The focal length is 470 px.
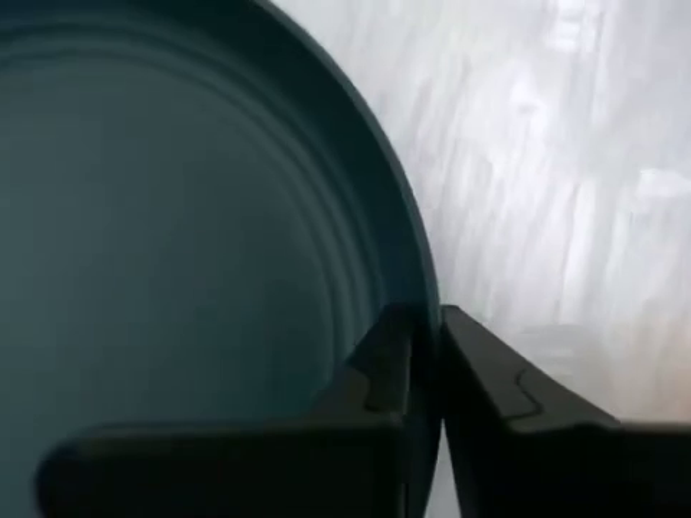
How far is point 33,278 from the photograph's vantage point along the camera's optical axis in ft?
0.450

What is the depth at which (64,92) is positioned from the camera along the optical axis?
13.9cm

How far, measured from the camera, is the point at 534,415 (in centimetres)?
5.9

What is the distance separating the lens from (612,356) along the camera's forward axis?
12.1 cm

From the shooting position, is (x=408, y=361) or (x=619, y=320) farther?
(x=619, y=320)

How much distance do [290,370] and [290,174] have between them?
5.3cm

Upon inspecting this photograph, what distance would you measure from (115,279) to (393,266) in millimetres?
77

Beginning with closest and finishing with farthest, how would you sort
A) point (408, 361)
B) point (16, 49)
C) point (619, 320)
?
point (408, 361) < point (619, 320) < point (16, 49)

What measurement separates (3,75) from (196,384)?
0.350ft

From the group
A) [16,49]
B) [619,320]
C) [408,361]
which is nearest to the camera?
[408,361]

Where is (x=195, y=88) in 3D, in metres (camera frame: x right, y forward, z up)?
(-0.042, 0.134, 0.048)

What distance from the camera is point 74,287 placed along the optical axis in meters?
0.135

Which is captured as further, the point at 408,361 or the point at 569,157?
the point at 569,157

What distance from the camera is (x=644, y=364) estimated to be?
119 millimetres

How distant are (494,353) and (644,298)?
0.070 meters

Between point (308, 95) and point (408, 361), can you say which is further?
point (308, 95)

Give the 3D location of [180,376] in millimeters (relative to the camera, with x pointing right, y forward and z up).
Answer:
(-44, 130, -32)

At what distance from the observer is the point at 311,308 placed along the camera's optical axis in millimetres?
126

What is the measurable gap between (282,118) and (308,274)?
0.142 ft

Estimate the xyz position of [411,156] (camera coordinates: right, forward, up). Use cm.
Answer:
(1.9, 13.2, 2.9)

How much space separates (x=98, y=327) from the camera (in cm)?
13.4

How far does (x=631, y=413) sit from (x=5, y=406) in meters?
0.172

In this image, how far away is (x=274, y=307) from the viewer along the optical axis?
0.419 ft
